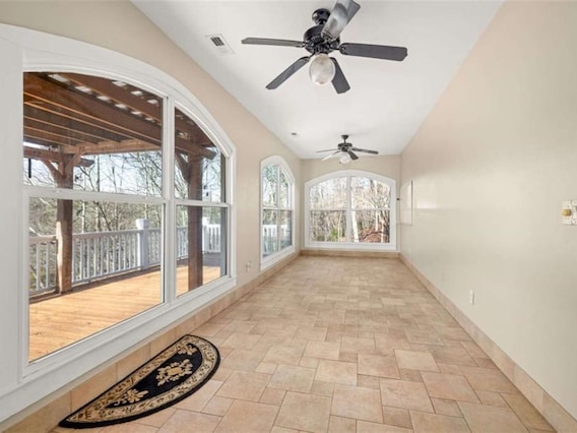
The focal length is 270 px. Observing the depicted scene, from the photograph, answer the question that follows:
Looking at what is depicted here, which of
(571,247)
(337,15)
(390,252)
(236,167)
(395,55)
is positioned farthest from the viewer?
(390,252)

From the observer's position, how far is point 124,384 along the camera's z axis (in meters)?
1.96

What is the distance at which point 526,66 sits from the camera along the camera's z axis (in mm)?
1702

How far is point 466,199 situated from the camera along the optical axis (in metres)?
2.62

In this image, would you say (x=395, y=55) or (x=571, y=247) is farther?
(x=395, y=55)

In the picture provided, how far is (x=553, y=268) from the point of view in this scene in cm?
148

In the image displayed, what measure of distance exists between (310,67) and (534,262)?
6.79 ft

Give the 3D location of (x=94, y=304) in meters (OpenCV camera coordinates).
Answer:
(-1.42, 0.65, 2.03)

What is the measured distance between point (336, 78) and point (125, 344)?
283cm

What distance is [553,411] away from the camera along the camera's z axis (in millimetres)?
1472

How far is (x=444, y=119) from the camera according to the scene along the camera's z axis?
11.1ft

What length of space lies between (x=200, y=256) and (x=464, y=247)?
114 inches

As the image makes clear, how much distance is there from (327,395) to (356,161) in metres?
6.53

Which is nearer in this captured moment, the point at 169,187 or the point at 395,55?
the point at 395,55

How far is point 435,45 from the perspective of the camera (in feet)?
8.08

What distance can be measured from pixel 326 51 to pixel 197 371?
2732 mm

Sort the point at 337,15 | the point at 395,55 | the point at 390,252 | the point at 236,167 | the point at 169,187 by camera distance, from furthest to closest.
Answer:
the point at 390,252 > the point at 236,167 > the point at 169,187 > the point at 395,55 > the point at 337,15

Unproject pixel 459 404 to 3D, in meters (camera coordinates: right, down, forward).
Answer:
(1.09, 1.19, 1.67)

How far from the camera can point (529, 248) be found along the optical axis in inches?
65.9

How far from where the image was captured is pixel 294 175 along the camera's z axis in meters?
7.04

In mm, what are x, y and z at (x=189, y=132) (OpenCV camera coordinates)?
(-1066, -908, 2943)

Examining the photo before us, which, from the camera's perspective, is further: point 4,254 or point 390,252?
point 390,252

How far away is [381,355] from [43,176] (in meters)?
2.75
